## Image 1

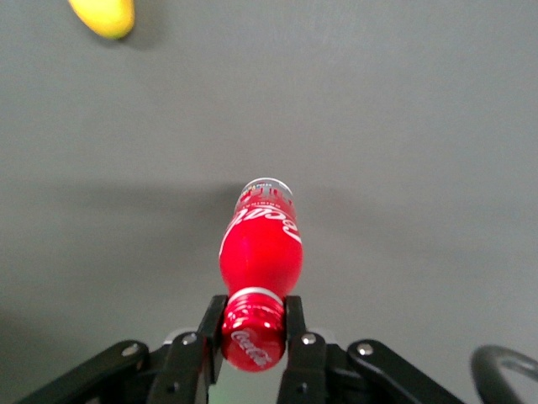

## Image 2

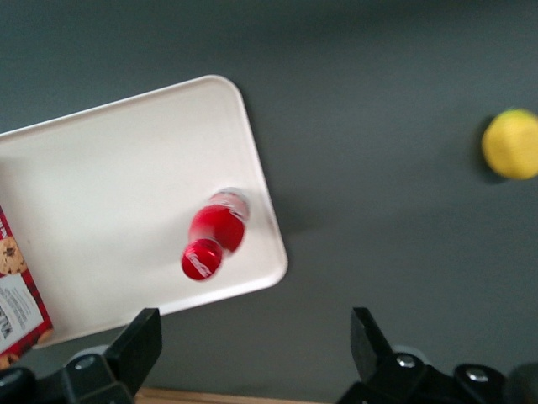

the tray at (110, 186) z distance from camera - 391 mm.
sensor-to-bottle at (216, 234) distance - 271 mm.
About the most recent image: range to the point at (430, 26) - 374 mm.
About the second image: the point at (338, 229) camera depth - 414 mm.
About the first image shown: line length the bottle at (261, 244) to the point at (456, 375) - 529 mm.
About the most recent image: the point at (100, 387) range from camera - 81 mm.
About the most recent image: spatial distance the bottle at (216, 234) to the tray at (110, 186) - 198 mm.
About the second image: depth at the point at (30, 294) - 395 mm.
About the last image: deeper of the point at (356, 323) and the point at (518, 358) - The point at (518, 358).
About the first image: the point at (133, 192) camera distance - 379 mm.
